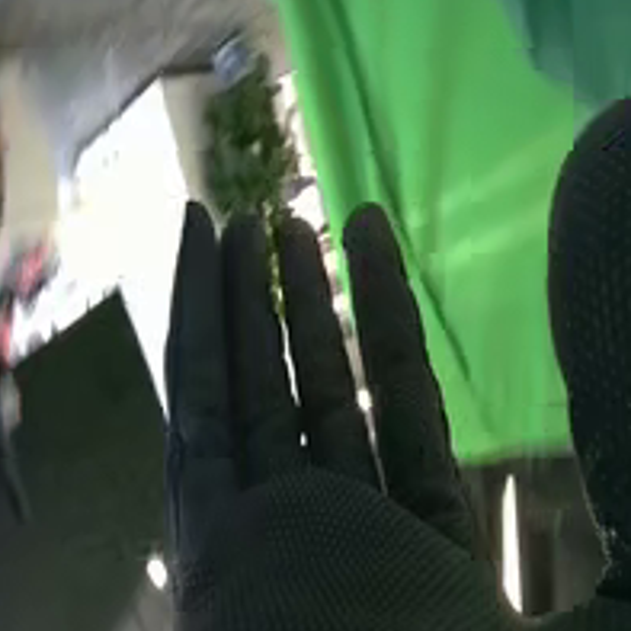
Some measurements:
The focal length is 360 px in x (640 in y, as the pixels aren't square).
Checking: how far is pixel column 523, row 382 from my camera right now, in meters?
1.383 m
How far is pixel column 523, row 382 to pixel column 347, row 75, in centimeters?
96.5 cm
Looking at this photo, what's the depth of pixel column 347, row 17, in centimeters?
138.2 cm
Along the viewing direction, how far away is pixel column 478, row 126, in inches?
49.9 in
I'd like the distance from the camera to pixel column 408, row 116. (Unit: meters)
1.348 m
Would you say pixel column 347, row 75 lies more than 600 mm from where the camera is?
Yes
